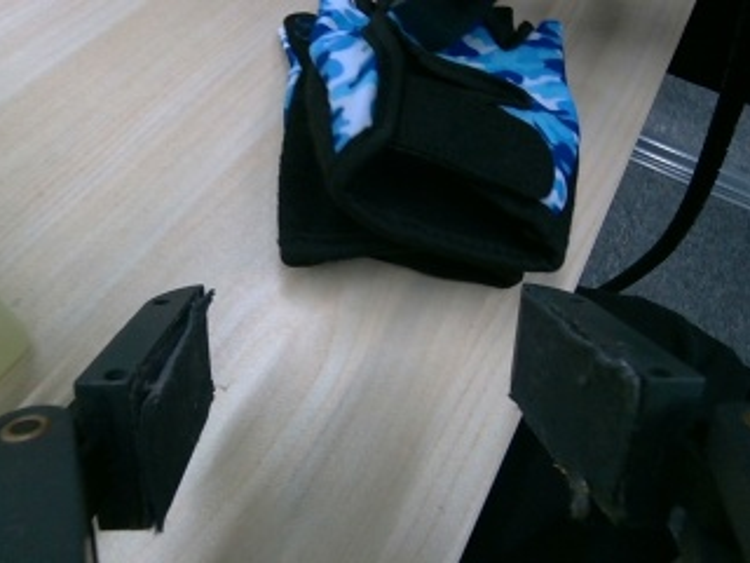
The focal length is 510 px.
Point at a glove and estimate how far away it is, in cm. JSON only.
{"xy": [427, 167], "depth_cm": 13.4}
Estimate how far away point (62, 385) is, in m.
0.126
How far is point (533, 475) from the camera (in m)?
0.224
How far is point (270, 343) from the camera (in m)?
0.136
